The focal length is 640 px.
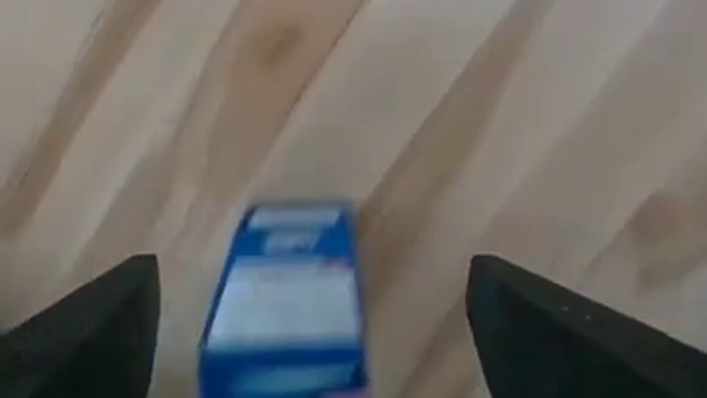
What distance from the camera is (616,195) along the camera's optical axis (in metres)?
0.278

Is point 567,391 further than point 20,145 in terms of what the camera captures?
No

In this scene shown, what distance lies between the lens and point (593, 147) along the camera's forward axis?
271 mm

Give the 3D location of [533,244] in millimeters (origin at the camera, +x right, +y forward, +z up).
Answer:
(73, 282, -19)

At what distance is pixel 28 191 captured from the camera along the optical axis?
0.847 feet

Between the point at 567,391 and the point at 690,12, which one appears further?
the point at 690,12

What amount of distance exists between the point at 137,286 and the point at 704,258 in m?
0.265

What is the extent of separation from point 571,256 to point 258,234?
13.7 cm

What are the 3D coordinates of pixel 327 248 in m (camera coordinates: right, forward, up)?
(-0.009, 0.212, -0.016)

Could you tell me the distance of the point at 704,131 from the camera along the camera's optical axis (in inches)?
10.73

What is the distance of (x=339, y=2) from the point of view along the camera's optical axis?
9.68 inches

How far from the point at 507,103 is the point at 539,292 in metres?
0.180

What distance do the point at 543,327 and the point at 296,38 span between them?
0.608 ft

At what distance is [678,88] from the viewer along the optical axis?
266mm

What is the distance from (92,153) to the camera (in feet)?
0.838

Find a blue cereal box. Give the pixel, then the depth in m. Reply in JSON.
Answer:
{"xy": [282, 343], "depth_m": 0.153}

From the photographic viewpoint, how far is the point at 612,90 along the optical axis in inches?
10.41

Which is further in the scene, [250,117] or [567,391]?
[250,117]
